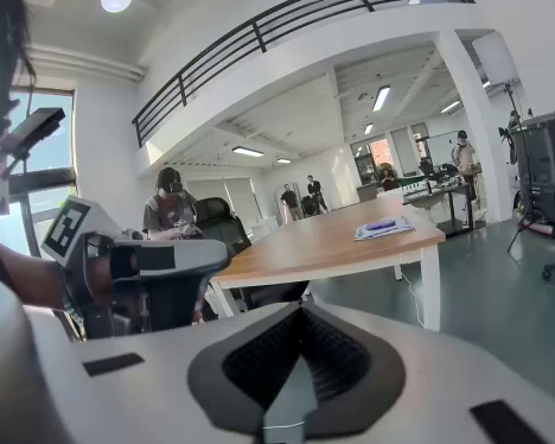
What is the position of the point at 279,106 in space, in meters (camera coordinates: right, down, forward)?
(-0.007, -2.164, 2.998)

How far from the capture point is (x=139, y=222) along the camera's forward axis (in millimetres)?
3229

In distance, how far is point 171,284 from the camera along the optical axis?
0.448ft

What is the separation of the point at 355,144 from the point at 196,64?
17.031 ft

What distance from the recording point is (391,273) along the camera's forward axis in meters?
1.516

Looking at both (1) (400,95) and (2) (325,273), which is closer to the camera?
(2) (325,273)

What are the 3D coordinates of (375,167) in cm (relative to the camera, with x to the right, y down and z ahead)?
(338.3, -188.5, 550.8)

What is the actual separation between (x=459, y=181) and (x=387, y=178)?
444.4cm

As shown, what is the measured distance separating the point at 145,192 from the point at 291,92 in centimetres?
353.4

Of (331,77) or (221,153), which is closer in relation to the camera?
(331,77)

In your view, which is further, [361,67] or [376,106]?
[376,106]

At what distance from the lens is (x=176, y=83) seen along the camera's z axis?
2.587 meters

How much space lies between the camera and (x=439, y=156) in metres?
3.823

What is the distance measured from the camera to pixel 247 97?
2.058 metres

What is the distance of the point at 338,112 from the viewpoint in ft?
11.111

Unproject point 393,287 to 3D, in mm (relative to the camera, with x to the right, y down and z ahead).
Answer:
(994, 590, 1327)

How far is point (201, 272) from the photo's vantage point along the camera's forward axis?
146mm

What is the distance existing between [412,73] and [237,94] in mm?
3303

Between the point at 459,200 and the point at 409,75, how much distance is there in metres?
2.899

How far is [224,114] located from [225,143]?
172.4 cm

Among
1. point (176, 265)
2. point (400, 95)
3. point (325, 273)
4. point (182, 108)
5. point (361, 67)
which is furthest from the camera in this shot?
point (400, 95)

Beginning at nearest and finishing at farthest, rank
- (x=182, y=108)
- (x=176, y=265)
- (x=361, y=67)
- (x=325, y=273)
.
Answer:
(x=176, y=265) < (x=325, y=273) < (x=361, y=67) < (x=182, y=108)

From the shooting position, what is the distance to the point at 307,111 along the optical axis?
3.437 metres
